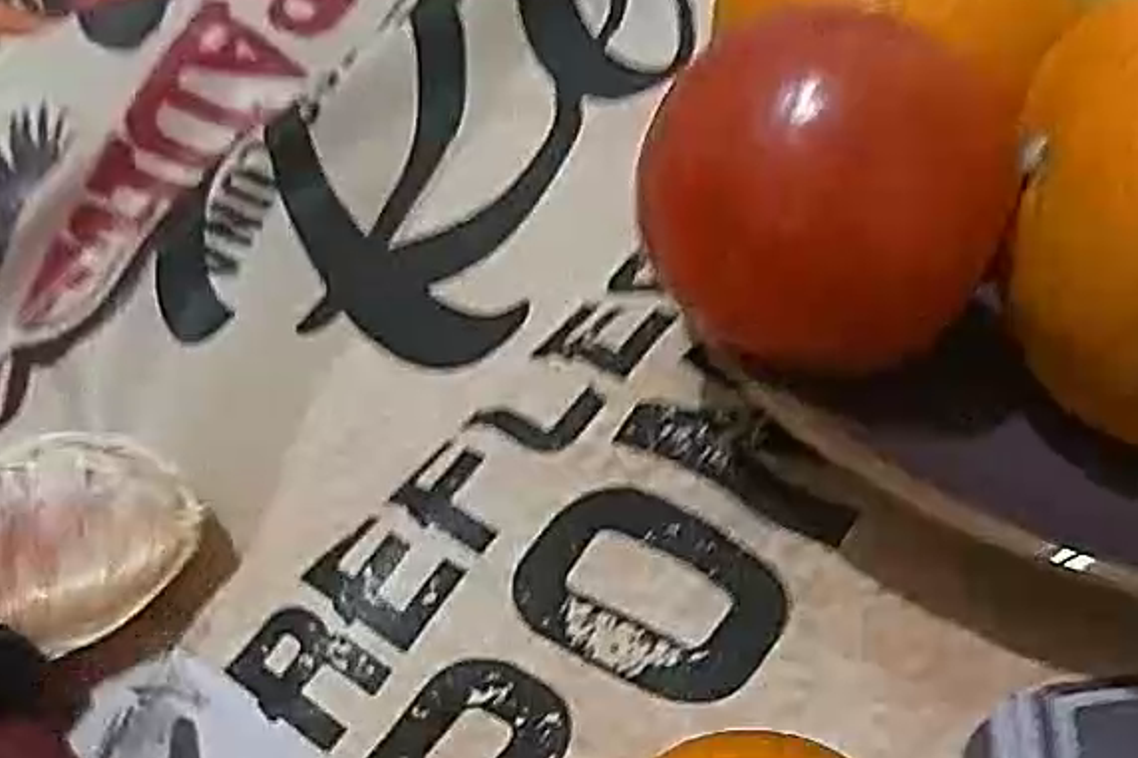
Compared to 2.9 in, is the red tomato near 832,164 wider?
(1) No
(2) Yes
1
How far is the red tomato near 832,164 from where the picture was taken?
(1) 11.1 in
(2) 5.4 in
2
